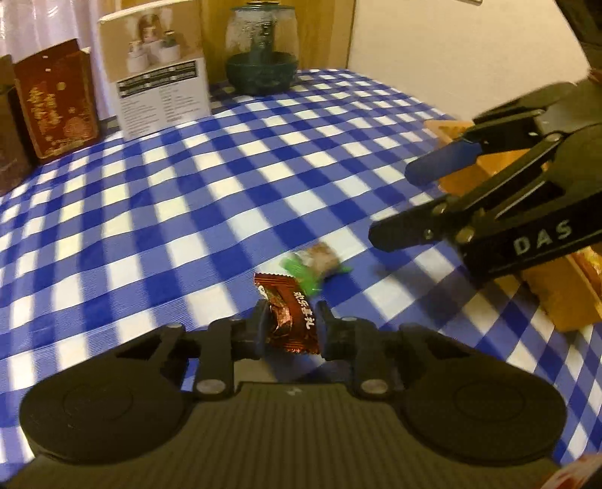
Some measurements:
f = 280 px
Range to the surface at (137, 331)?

0.157 m

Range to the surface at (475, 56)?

0.343 m

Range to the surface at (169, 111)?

0.335 m

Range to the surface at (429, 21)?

0.379 m

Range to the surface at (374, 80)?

0.553 m

